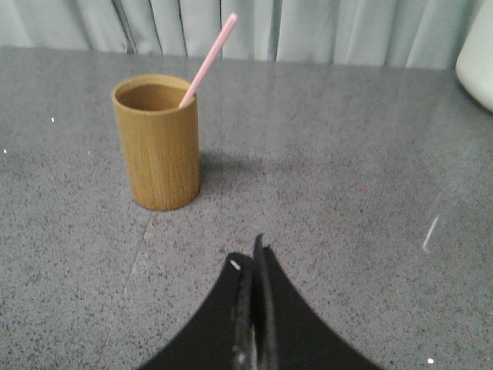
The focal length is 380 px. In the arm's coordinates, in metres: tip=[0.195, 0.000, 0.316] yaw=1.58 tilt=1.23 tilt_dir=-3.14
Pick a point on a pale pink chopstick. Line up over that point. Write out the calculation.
Pale pink chopstick: at (209, 58)
Going straight down, the gripper lands: below the image
Gap right in the image ~ -0.034 m
Gap up in the image ~ 0.258 m
Image right, in the arm's axes = (cos(yaw), sin(yaw)) = (cos(1.58), sin(1.58)) = (-0.009, 1.000)
Image up, in the arm's axes = (-sin(yaw), cos(yaw)) = (-1.000, -0.009)
Move = gap right * image right + gap up * image up = -0.034 * (-0.009, 1.000) + 0.258 * (-1.000, -0.009) = (-0.258, -0.036) m
Goal = tip + move = (0.195, 0.000) + (-0.258, -0.036) = (-0.063, -0.036) m
Length of the move = sqrt((-0.258)**2 + (-0.036)**2) = 0.260 m
Lined up before the move (within 0.02 m)? 0.260 >= 0.02, so no
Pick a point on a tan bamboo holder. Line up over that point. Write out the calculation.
Tan bamboo holder: at (158, 142)
Going straight down, the gripper lands: below the image
Gap right in the image ~ -0.086 m
Gap up in the image ~ 0.233 m
Image right, in the arm's axes = (cos(yaw), sin(yaw)) = (cos(1.58), sin(1.58)) = (-0.009, 1.000)
Image up, in the arm's axes = (-sin(yaw), cos(yaw)) = (-1.000, -0.009)
Move = gap right * image right + gap up * image up = -0.086 * (-0.009, 1.000) + 0.233 * (-1.000, -0.009) = (-0.232, -0.088) m
Goal = tip + move = (0.195, 0.000) + (-0.232, -0.088) = (-0.037, -0.088) m
Length of the move = sqrt((-0.232)**2 + (-0.088)**2) = 0.248 m
Lined up before the move (within 0.02 m)? 0.248 >= 0.02, so no
